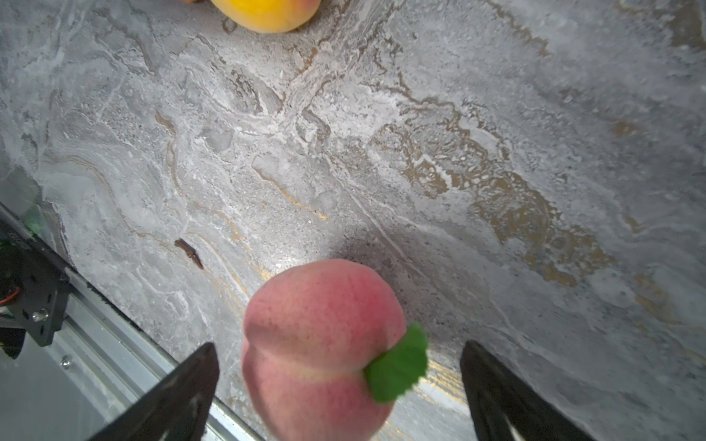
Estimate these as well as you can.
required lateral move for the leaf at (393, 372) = right
